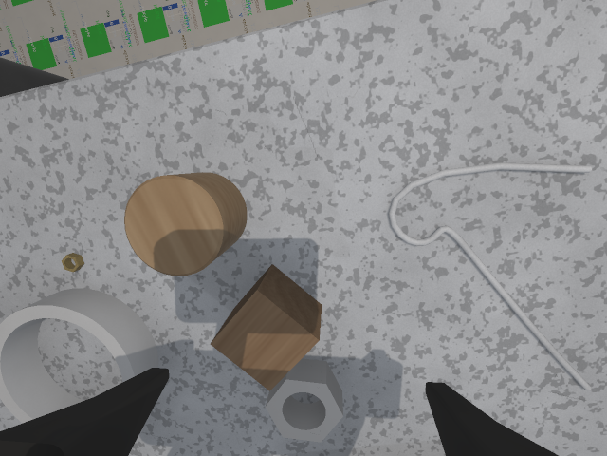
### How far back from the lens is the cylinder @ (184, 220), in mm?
about 137 mm

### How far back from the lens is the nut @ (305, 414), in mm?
about 190 mm

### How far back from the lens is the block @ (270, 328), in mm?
about 148 mm

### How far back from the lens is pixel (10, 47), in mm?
about 812 mm

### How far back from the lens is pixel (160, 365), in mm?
about 203 mm

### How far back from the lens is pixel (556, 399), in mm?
about 184 mm

